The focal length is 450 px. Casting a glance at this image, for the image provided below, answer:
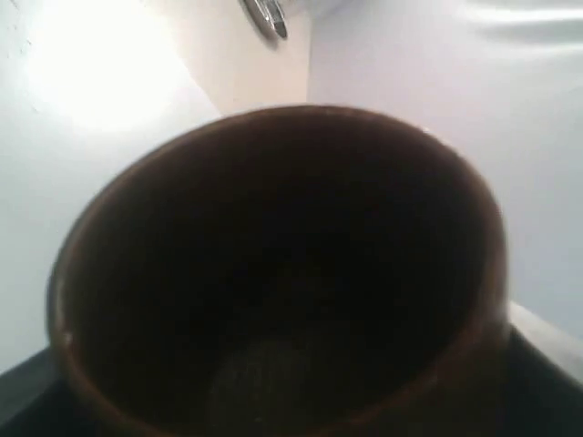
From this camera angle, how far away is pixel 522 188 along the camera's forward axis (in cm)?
75.3

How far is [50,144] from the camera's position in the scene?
1.576 feet

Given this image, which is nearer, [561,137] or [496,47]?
[561,137]

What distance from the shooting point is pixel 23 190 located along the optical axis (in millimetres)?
434

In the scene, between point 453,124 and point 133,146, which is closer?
point 133,146

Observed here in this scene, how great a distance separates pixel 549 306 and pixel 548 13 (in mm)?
645

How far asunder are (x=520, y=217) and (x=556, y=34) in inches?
16.73

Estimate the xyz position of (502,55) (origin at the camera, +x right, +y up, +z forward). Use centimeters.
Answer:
(44.4, 30.0, 94.9)

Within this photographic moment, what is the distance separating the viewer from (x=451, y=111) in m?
0.948

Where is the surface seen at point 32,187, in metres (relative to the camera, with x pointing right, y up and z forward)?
(-0.253, 0.012, 0.445)

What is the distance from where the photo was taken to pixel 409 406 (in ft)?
0.205

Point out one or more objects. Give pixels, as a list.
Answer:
- brown wooden cup [273,273]

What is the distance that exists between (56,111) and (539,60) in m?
0.854

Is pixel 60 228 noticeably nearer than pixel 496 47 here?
Yes

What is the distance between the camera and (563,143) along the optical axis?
0.757 m

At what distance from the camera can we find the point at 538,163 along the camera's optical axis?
762 millimetres

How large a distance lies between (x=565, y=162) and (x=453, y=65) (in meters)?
0.383

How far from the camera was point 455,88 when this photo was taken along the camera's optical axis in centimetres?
97.6
